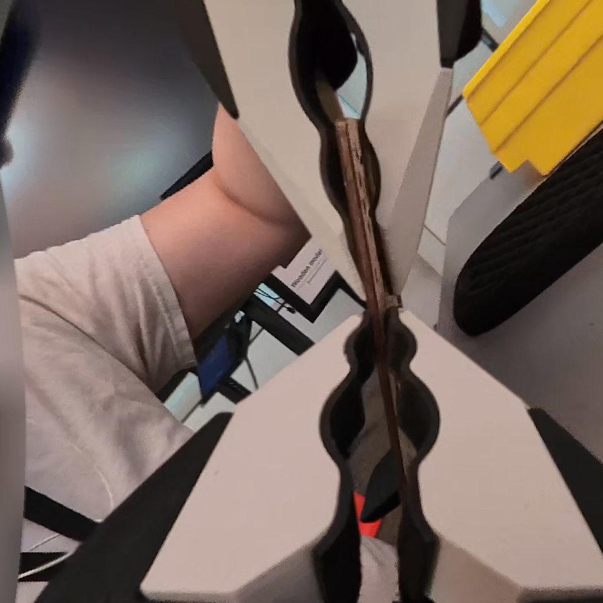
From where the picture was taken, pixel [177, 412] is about 246.3 centimetres away.
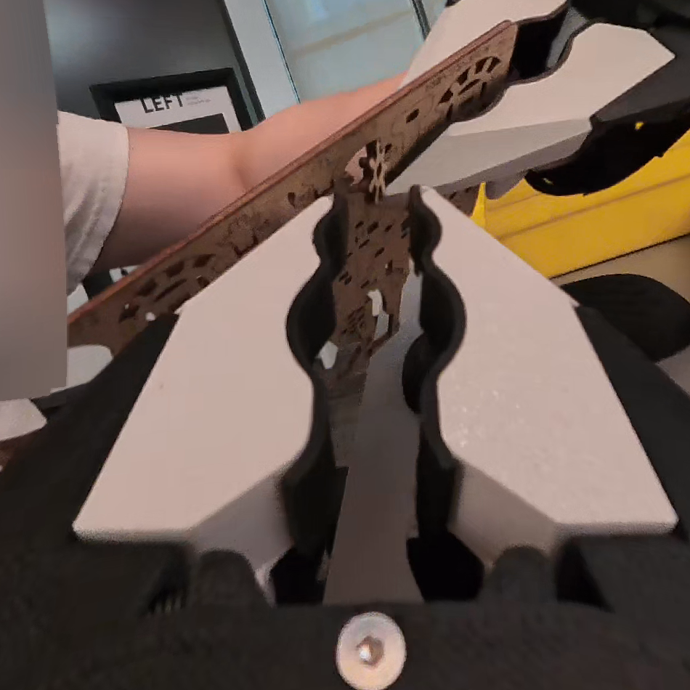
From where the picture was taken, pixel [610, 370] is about 8.3 centimetres away.
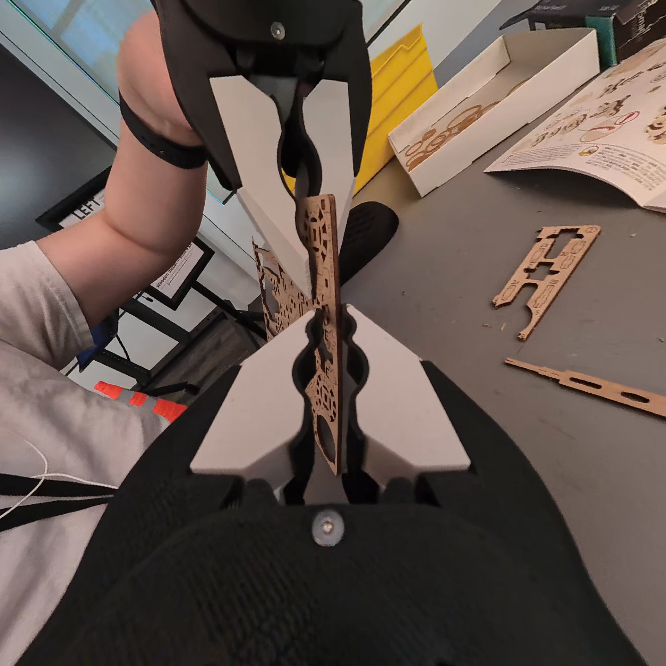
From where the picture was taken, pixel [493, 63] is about 36.6 centimetres away.
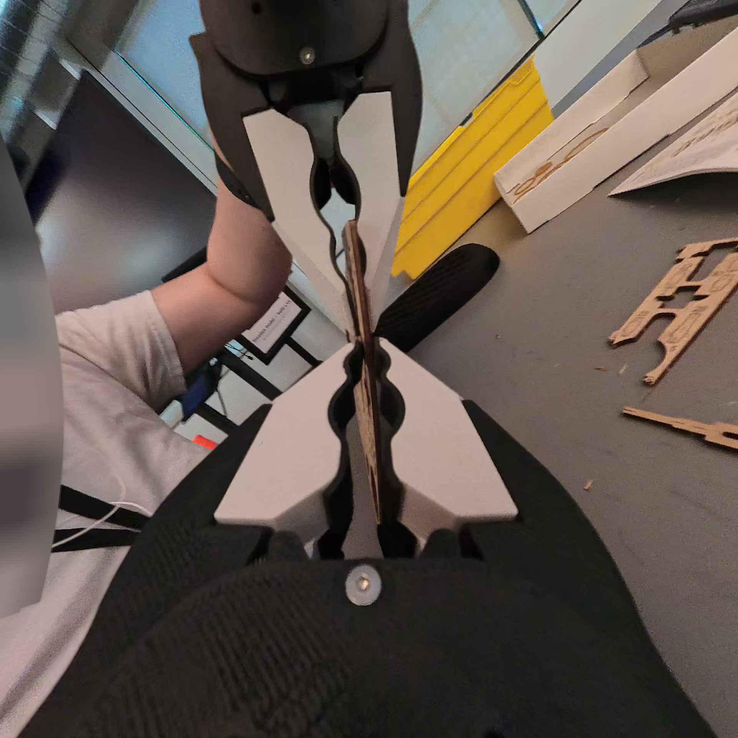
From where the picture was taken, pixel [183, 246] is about 133.9 centimetres away.
